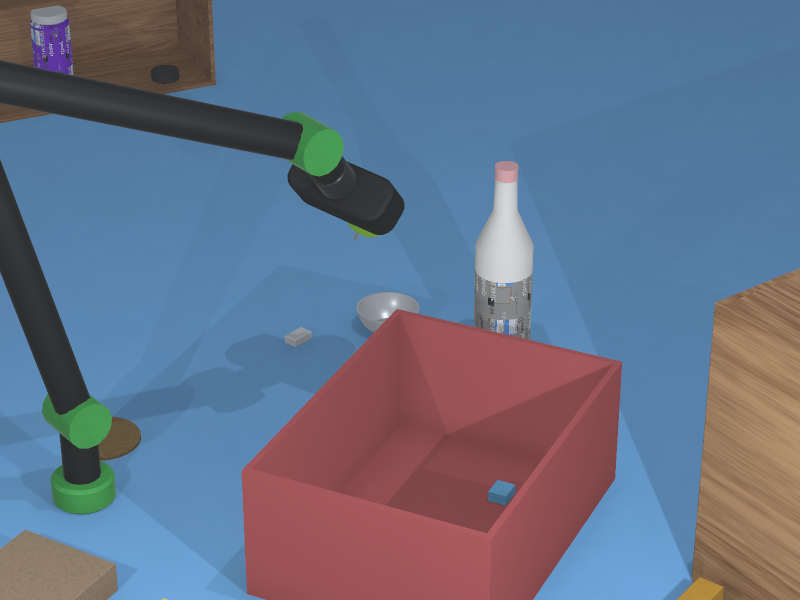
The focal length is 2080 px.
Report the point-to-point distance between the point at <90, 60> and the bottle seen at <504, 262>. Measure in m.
1.29 m

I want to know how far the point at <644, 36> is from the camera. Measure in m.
3.84 m

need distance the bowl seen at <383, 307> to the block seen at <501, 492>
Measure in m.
0.48 m

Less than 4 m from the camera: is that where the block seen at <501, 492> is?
yes

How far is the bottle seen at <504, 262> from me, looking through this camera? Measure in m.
2.69 m

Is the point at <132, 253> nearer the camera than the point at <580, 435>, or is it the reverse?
the point at <580, 435>

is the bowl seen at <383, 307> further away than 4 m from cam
no

